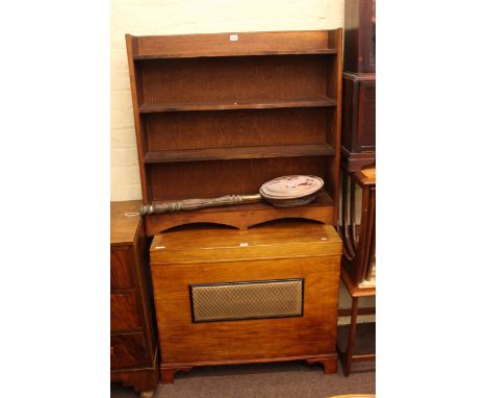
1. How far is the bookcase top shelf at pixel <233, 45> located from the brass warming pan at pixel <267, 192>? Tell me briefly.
Roughly 2.5 feet in a straight line.
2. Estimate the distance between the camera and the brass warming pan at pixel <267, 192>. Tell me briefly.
11.2 feet.
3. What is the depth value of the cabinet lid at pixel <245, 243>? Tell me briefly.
It's roughly 10.9 feet from the lens.
